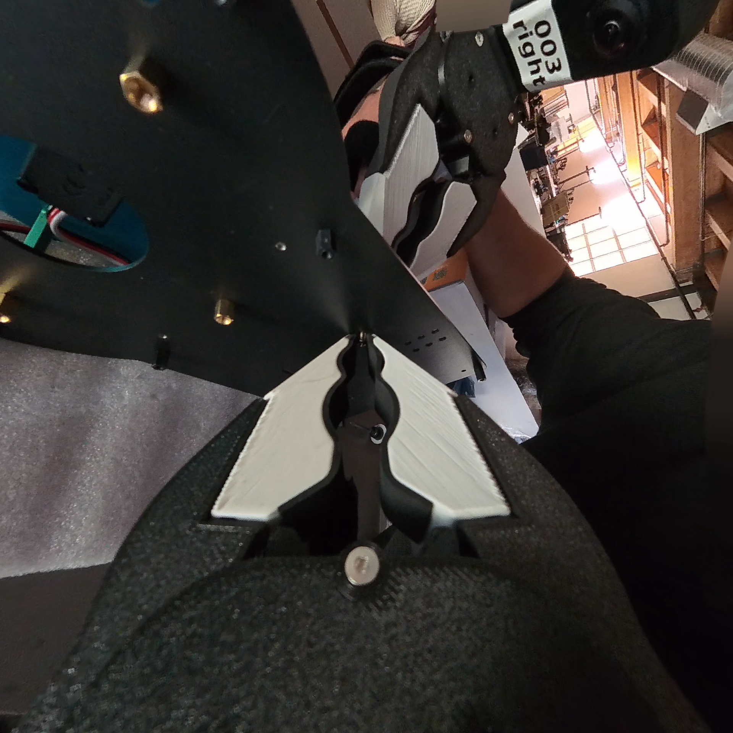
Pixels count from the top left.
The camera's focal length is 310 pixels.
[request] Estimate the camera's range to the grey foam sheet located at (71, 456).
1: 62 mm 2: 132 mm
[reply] 2
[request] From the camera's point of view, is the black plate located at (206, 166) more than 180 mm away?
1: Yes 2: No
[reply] 2
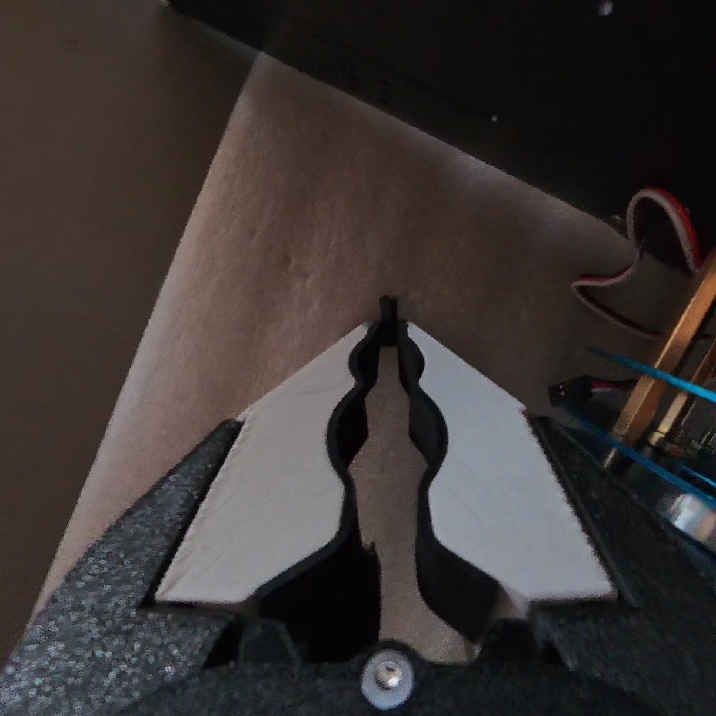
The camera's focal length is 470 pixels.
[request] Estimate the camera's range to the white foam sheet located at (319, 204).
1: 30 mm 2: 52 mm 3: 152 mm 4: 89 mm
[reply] 3
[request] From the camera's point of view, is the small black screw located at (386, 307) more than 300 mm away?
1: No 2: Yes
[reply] 1
